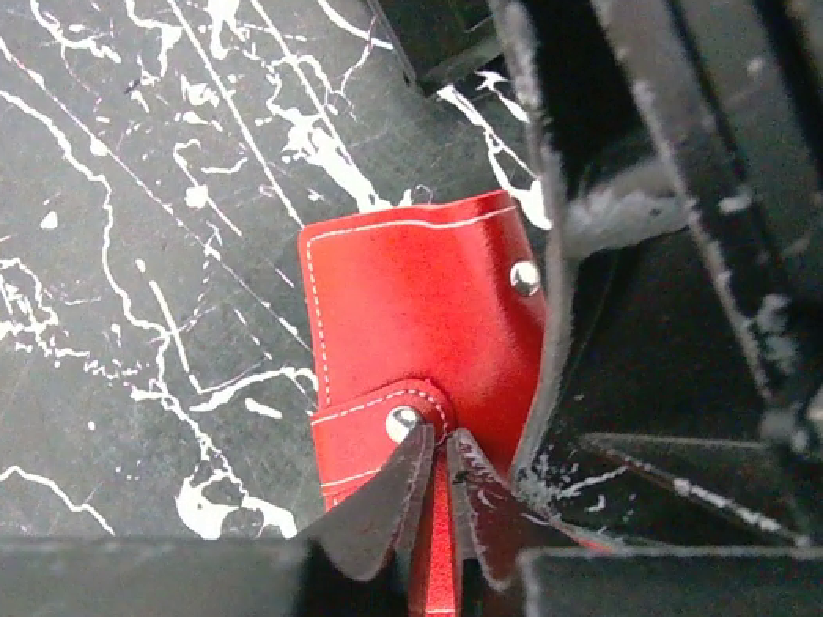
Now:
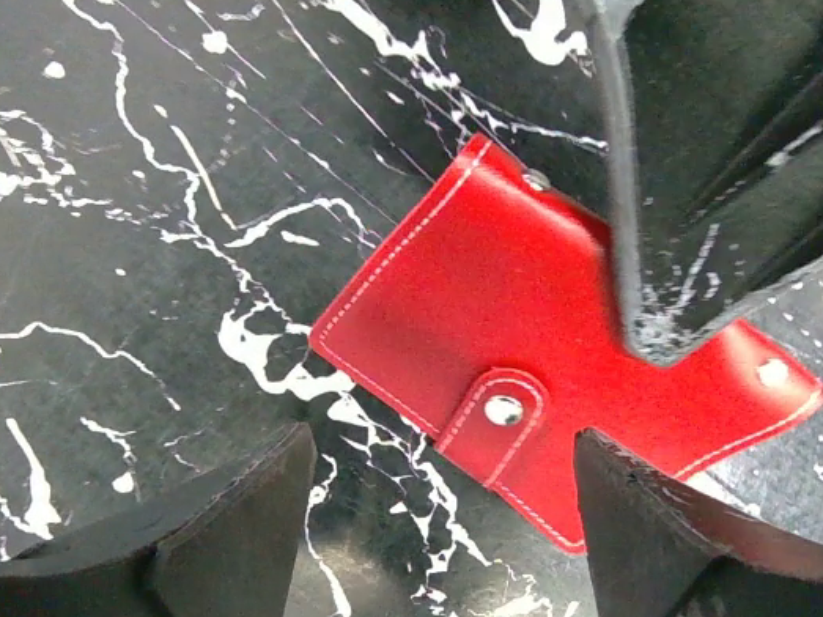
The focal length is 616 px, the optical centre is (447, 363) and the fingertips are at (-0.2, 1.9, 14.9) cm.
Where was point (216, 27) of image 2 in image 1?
[199, 181]
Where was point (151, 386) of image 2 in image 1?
[110, 542]
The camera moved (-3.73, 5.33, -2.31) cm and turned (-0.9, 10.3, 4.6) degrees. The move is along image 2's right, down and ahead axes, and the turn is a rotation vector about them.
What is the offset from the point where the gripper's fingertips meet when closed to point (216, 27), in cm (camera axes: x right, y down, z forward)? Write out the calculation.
Same point in image 1: (199, 181)
Lens distortion: small
With the camera's turn undone = (199, 181) rotated by (0.9, -10.3, -4.6) degrees = (41, 179)
Parallax in x = 41 − 216 = -175 px
Pixels from centre = 41 − 447 = -406 px
Depth = (focal length × move right − pixels from centre × move ahead) ÷ parallax = (616 × (-3.73) − (-406) × (-2.31)) ÷ (-175) = (-2297.68 − 937.86) ÷ (-175) = -3235.54 ÷ (-175) = 18.5 cm
Right of the camera = (x − centre x) × depth ÷ focal length = (216 − 447) × 18.5 ÷ 616 = -6.9 cm
Down from the camera = (y − centre y) × depth ÷ focal length = (27 − 363) × 18.5 ÷ 616 = -10.1 cm
From the fingertips = (right, down, depth) − fingertips = (-6.9, -10.1, 18.5) − (-0.2, 1.9, 14.9) = (-6.7, -12.0, 3.6) cm
Between the fingers? no
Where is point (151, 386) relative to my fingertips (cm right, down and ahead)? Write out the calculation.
Same point in image 1: (110, 542)
Lens distortion: small
With the camera's turn undone = (110, 542) rotated by (0.9, -10.3, -4.6) degrees = (-31, 588)
Parallax in y = 588 − 386 = 202 px
Pixels from centre = 588 − 363 = 225 px
Depth = (focal length × move down − pixels from centre × move ahead) ÷ parallax = (616 × 5.33 − 225 × (-2.31)) ÷ 202 = (3283.28 − (-519.75)) ÷ 202 = 3803.03 ÷ 202 = 18.8 cm
Right of the camera = (x − centre x) × depth ÷ focal length = (151 − 447) × 18.8 ÷ 616 = -9.0 cm
Down from the camera = (y − centre y) × depth ÷ focal length = (386 − 363) × 18.8 ÷ 616 = 0.7 cm
From the fingertips = (right, down, depth) − fingertips = (-9.0, 0.7, 18.8) − (-0.2, 1.9, 14.9) = (-8.8, -1.2, 3.9) cm
Between the fingers? no
